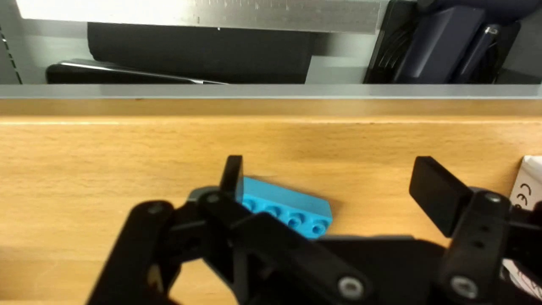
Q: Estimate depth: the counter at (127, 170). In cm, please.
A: Roughly 20.6 cm.
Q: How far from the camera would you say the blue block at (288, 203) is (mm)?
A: Roughly 203 mm from the viewpoint.
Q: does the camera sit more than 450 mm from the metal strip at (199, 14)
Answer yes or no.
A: no
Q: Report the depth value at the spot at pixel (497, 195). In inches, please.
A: About 4.6 in from the camera.
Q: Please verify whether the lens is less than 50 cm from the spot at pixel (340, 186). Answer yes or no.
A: yes
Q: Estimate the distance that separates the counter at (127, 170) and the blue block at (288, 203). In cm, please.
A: About 10.9 cm.
